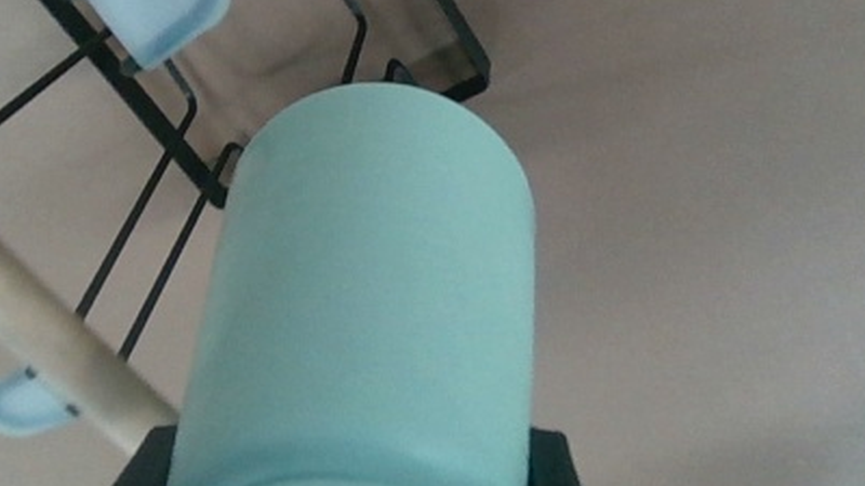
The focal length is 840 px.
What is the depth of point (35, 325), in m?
0.160
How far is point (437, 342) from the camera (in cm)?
12.9
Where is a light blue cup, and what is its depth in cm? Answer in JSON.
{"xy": [349, 480], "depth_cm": 11.4}
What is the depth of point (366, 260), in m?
0.138
